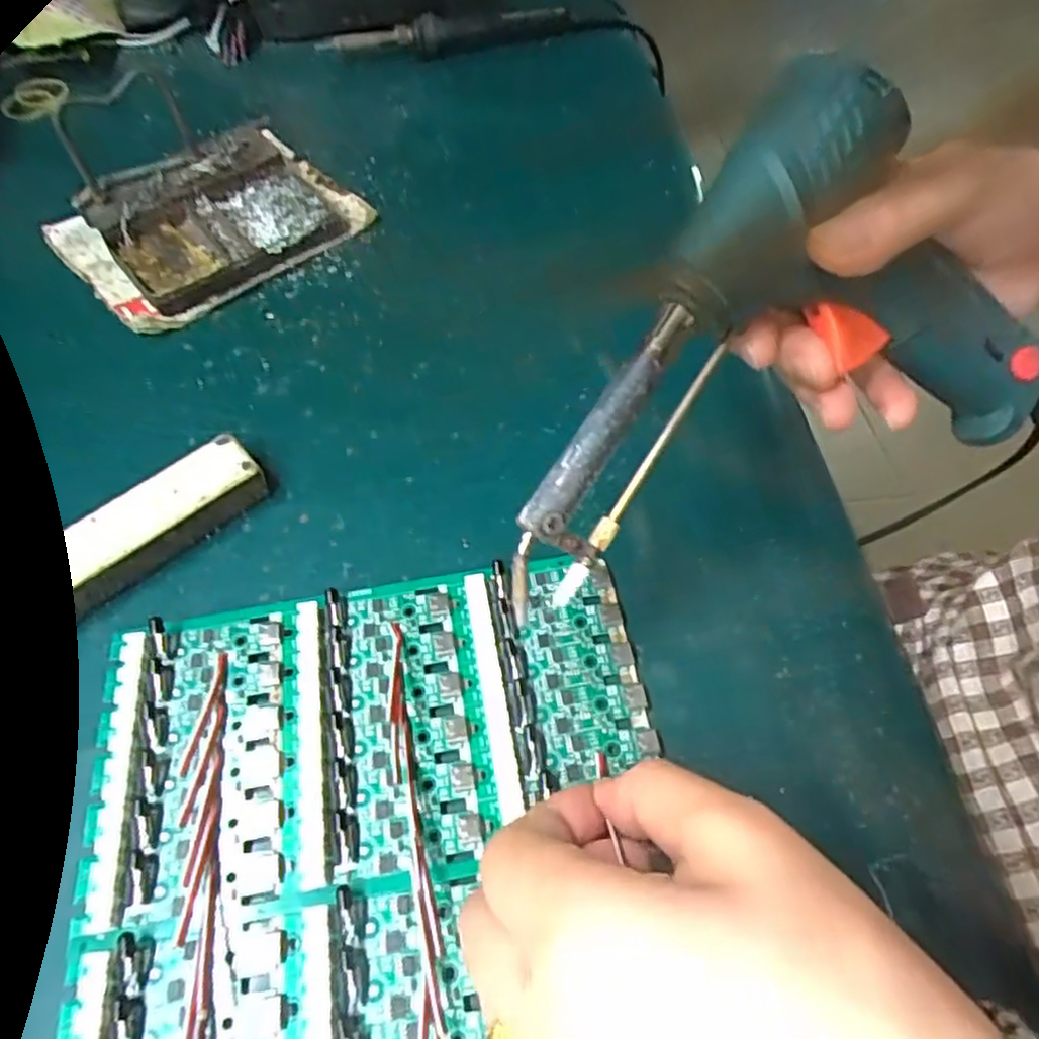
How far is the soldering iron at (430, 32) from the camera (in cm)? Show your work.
Opposite edges: (327, 39), (570, 27)
Actual size across the line of sight ≈ 17.8 cm
Apparent size = √((570 - 327)² + (39 - 27)²) = 243 px
Focal length ≈ 690 px
Distance from the camera = focal length × actual size / apparent size = 690 × 17.8 / 243 = 50.5 cm
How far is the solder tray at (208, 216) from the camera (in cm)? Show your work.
Opposite edges: (41, 229), (377, 214)
Actual size across the line of sight ≈ 18.9 cm
Apparent size = √((377 - 41)² + (229 - 214)²) = 336 px
Distance from the camera = focal length × actual size / apparent size = 690 × 18.9 / 336 = 38.8 cm
